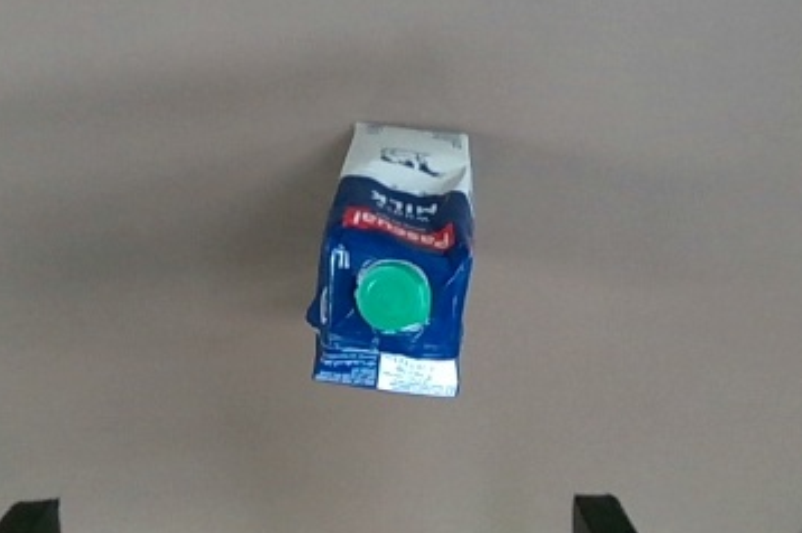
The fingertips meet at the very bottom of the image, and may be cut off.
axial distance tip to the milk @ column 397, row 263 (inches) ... 9.1
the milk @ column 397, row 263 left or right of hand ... right
